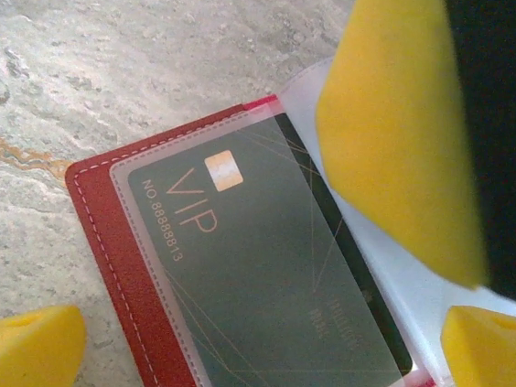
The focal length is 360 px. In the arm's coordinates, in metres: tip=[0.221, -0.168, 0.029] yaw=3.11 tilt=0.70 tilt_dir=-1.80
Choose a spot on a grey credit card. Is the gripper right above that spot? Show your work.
Grey credit card: at (283, 314)
Going straight down, the gripper lands at: (254, 320)
Gap right in the picture ≈ 0.009 m
Gap up in the picture ≈ 0.002 m
Picture right, in the arm's axes = (cos(yaw), sin(yaw)) = (cos(3.11), sin(3.11)) = (-1.000, 0.032)
Picture up, in the arm's axes = (-sin(yaw), cos(yaw)) = (-0.032, -1.000)
Move = gap right × picture right + gap up × picture up = 0.009 × (-1.000, 0.032) + 0.002 × (-0.032, -1.000) = (-0.009, -0.002) m
Target = tip + move = (0.221, -0.168) + (-0.009, -0.002) = (0.212, -0.170) m
Length of the move = √((-0.009)² + (-0.002)²) = 0.009 m
Lined up (within 0.02 m)? 0.009 < 0.02, so yes
